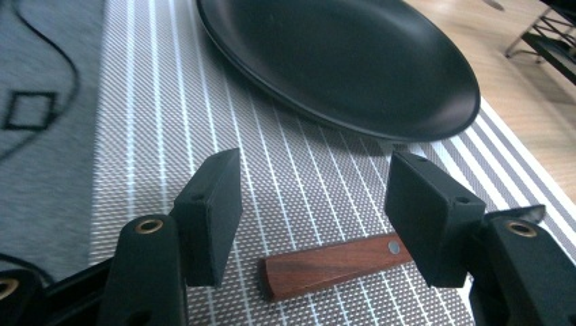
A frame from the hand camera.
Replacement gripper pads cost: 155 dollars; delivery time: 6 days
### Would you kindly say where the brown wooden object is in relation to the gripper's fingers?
The brown wooden object is between the two gripper fingers.

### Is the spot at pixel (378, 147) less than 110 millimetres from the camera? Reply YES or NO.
NO

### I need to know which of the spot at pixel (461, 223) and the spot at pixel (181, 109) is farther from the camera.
The spot at pixel (181, 109)

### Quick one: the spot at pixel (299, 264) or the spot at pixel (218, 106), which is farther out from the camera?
The spot at pixel (218, 106)

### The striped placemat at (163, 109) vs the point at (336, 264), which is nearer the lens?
The point at (336, 264)

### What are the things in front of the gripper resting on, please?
A grey striped mat

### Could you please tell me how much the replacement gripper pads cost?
155 dollars

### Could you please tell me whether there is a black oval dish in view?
Yes, there is.

